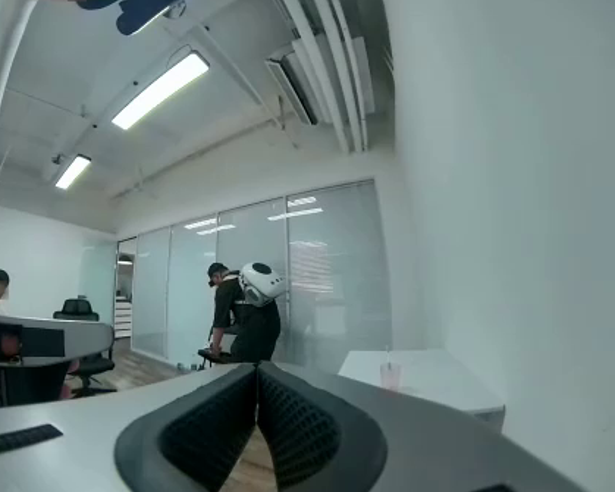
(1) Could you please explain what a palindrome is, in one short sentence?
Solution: A palindrome is a word or phrase that reads the same forwards and backwards.
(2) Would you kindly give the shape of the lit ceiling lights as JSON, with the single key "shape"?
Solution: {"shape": "long rectangle"}
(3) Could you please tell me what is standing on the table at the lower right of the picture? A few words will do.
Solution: A pale pinkish cup
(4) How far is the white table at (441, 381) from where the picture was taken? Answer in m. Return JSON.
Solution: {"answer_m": 0.81}
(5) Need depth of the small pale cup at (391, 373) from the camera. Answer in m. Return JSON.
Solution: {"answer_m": 0.75}
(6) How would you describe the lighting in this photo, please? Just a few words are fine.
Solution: Cool white indoor lighting
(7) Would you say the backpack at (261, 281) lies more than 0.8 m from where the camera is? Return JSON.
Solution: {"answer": true}
